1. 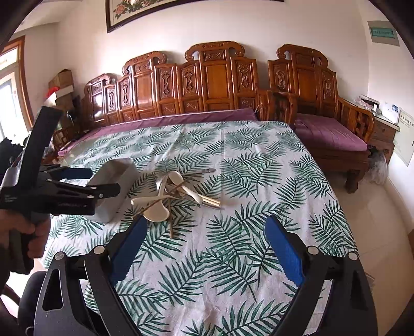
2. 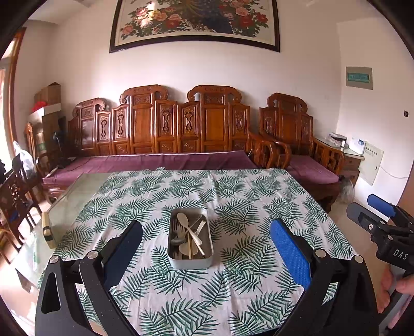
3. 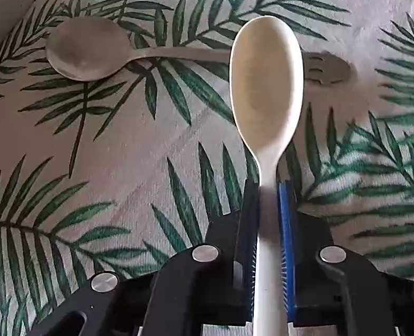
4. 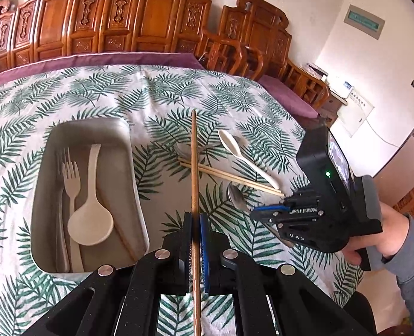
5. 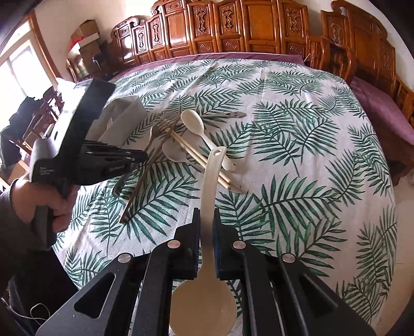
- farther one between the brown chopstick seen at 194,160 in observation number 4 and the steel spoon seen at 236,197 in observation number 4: the steel spoon
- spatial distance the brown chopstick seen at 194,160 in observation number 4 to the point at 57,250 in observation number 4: 7 in
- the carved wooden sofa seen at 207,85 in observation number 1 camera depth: 48 in
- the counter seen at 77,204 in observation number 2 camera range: 23 in
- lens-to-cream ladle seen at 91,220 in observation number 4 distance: 7 in
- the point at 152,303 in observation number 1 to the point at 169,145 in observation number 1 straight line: 21 in
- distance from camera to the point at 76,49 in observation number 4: 30 in
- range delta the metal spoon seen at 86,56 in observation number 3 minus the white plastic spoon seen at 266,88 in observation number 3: 1 in
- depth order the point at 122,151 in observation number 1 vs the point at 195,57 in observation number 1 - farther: the point at 195,57 in observation number 1
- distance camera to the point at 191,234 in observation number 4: 4 in
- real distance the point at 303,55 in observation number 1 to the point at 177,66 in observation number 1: 45 in
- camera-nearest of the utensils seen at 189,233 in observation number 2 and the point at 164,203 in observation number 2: the utensils seen at 189,233 in observation number 2
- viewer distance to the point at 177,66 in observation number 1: 47 in
